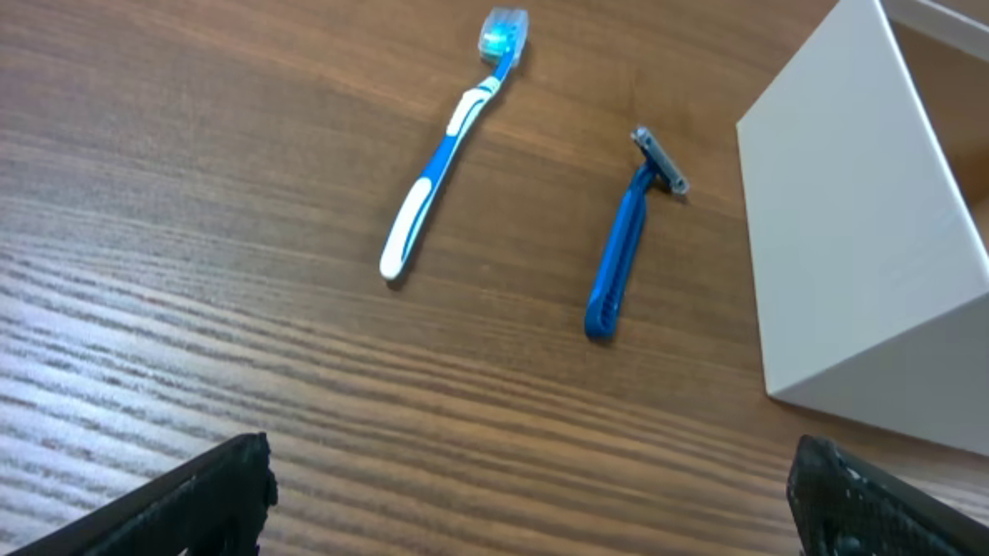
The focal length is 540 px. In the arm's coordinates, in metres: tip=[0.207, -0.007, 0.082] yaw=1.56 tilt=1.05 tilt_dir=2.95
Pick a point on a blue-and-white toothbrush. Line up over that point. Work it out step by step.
Blue-and-white toothbrush: pixel (505, 29)
Where the gripper would land: (438, 529)
Gap right in the picture ≈ 0.008 m
Gap up in the picture ≈ 0.253 m
Picture right, in the arm's axes = (cos(yaw), sin(yaw)) = (cos(1.56), sin(1.56)) = (0.011, 1.000)
Picture up, in the arm's axes = (-sin(yaw), cos(yaw)) = (-1.000, 0.011)
Move = gap right × picture right + gap up × picture up = 0.008 × (0.011, 1.000) + 0.253 × (-1.000, 0.011) = (-0.253, 0.011) m
New position = tip + move = (0.207, -0.007) + (-0.253, 0.011) = (-0.046, 0.004) m
Distance to move = √((-0.253)² + 0.011²) = 0.253 m
Lined up to begin with (within 0.02 m)? 0.253 ≥ 0.02, so no
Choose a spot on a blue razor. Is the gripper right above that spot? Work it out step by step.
Blue razor: pixel (656, 168)
Where the gripper would land: (438, 529)
Gap right in the picture ≈ 0.094 m
Gap up in the picture ≈ 0.174 m
Picture right, in the arm's axes = (cos(yaw), sin(yaw)) = (cos(1.56), sin(1.56)) = (0.011, 1.000)
Picture up, in the arm's axes = (-sin(yaw), cos(yaw)) = (-1.000, 0.011)
Move = gap right × picture right + gap up × picture up = 0.094 × (0.011, 1.000) + 0.174 × (-1.000, 0.011) = (-0.173, 0.096) m
New position = tip + move = (0.207, -0.007) + (-0.173, 0.096) = (0.034, 0.089) m
Distance to move = √((-0.173)² + 0.096²) = 0.198 m
Lined up (within 0.02 m)? 0.198 ≥ 0.02, so no
